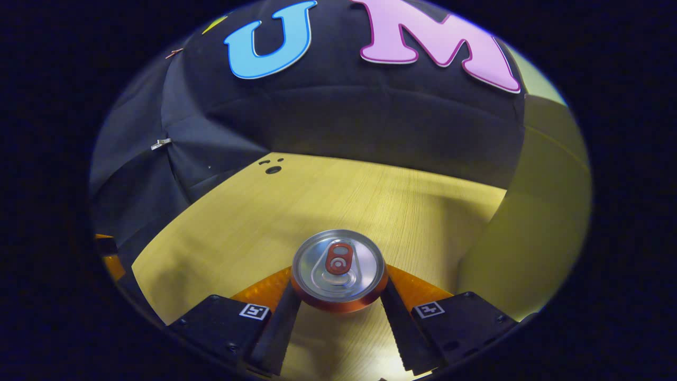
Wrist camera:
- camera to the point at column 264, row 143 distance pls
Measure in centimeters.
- Around 57.5 centimeters.
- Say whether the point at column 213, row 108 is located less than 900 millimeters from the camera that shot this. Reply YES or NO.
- YES.
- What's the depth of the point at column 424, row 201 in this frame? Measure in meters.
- Around 0.351 meters.
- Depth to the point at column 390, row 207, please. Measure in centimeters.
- Around 34.7 centimeters.
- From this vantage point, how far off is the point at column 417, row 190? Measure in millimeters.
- Around 386 millimeters.
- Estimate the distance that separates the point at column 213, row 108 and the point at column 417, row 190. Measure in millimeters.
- Around 778 millimeters.
